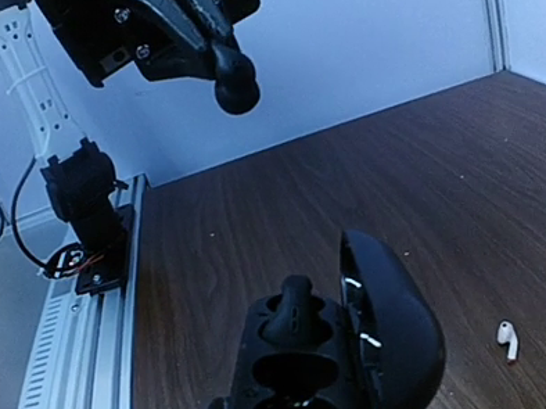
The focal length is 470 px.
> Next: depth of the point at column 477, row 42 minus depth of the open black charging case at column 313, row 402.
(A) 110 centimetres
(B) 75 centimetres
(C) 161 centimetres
B
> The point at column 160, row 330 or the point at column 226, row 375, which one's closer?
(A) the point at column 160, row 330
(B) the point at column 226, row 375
B
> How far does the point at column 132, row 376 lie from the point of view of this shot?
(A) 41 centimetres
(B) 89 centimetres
A
